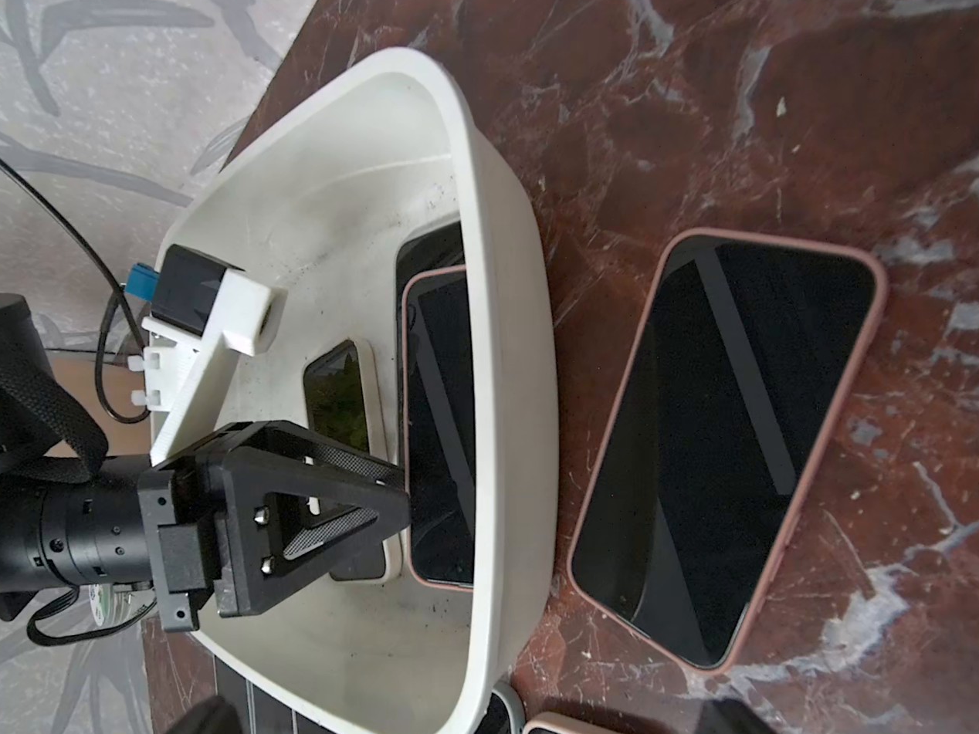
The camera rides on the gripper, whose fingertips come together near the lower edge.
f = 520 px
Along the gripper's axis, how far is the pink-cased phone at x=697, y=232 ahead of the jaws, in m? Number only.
0.153
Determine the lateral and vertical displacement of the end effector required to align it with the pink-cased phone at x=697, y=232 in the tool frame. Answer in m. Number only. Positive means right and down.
[0.089, -0.058]
